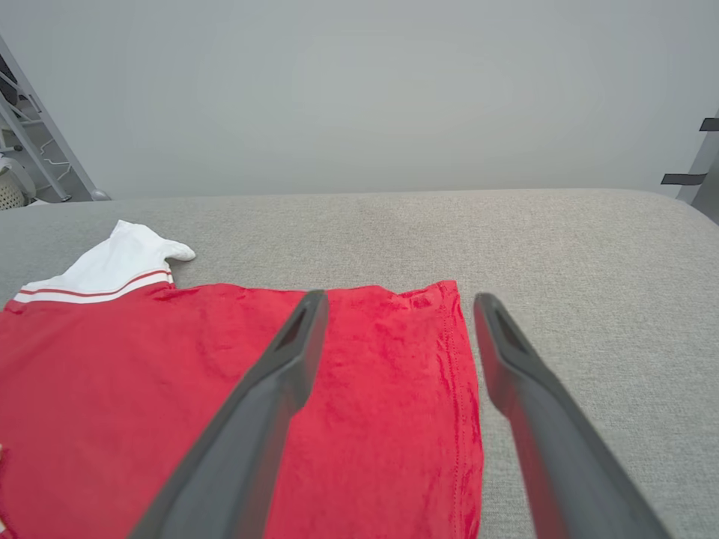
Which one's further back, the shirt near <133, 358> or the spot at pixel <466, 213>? spot at pixel <466, 213>
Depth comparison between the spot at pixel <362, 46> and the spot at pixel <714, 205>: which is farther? spot at pixel <714, 205>
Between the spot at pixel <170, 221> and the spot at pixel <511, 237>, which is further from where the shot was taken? spot at pixel <170, 221>
